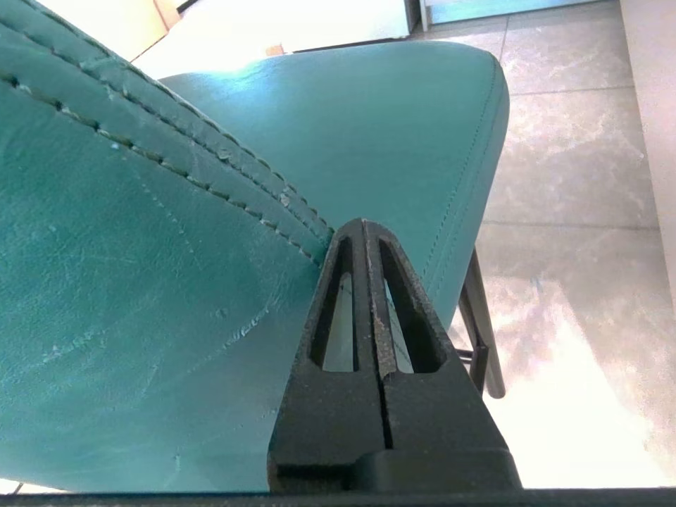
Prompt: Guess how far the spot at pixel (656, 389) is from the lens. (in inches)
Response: Maybe 29 inches.

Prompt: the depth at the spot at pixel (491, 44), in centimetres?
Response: The depth is 169 centimetres.

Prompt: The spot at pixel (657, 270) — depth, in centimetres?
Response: It's 89 centimetres away.

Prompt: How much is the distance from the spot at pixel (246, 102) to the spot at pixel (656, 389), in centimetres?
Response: Around 76 centimetres, point to point.

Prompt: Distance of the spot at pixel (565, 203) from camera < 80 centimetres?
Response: nope

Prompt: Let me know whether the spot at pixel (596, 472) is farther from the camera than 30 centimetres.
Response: yep

